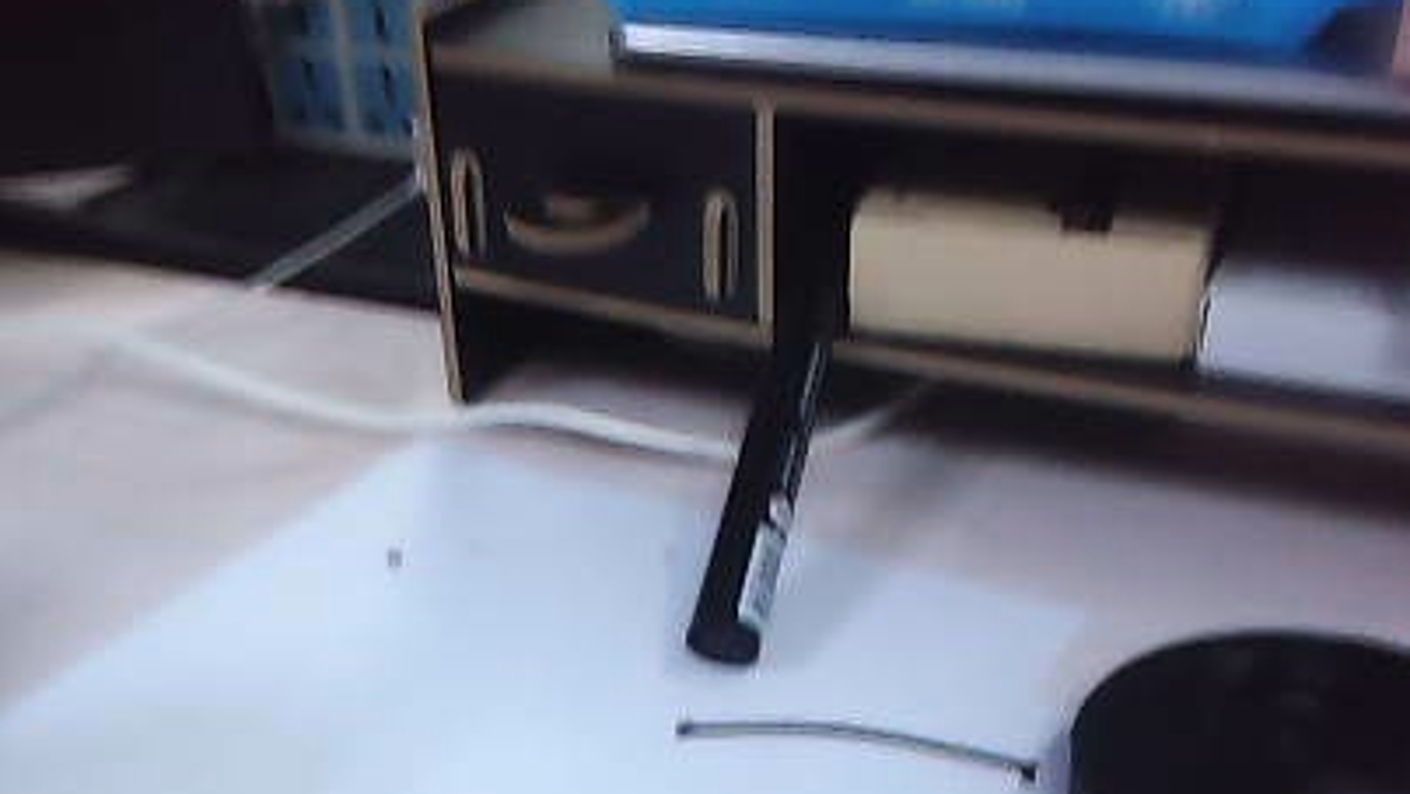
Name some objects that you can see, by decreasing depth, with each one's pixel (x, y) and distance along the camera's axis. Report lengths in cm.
- beige box: [956, 267]; 41.8 cm
- black marker: [729, 624]; 37.1 cm

